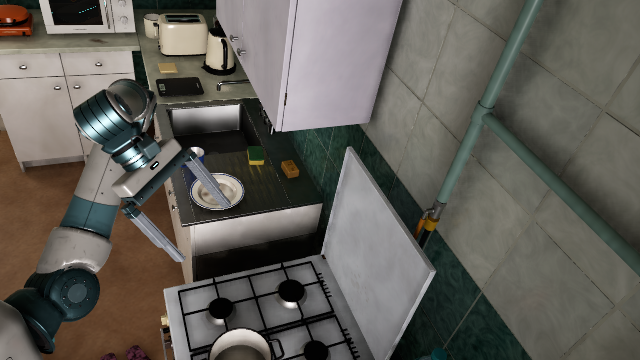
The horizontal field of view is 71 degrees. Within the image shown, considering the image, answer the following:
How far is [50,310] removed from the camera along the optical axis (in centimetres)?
81.9

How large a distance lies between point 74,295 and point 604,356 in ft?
3.200

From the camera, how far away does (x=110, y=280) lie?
2399 millimetres

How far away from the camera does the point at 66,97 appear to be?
2638mm

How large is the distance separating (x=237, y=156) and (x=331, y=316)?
846mm

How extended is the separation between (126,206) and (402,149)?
79.0 centimetres

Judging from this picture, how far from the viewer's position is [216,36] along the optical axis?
235.3 cm

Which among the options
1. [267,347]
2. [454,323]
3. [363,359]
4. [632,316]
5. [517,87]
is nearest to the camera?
[632,316]

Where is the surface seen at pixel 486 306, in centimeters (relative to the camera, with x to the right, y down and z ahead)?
(39.1, 29.7, 105.5)

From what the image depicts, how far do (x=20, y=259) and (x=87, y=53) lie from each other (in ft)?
3.868

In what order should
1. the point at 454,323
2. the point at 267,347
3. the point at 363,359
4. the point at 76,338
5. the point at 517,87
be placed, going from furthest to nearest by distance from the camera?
the point at 76,338, the point at 363,359, the point at 267,347, the point at 454,323, the point at 517,87

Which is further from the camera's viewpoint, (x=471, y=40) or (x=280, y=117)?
(x=280, y=117)

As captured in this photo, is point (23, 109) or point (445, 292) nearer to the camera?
point (445, 292)

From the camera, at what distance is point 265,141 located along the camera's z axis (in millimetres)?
2099

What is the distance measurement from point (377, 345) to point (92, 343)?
59.07 inches

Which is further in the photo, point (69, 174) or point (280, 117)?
point (69, 174)

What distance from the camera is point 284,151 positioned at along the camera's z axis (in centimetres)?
206.5

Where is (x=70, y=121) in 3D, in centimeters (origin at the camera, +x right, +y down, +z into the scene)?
(-152.3, -35.7, 274.5)

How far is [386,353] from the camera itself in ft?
4.309

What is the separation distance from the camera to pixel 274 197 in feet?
6.009

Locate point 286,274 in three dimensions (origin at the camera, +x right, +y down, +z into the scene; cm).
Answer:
(-11.6, 32.7, 155.6)

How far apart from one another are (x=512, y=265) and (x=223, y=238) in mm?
1147

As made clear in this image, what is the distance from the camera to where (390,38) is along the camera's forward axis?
123.0 cm
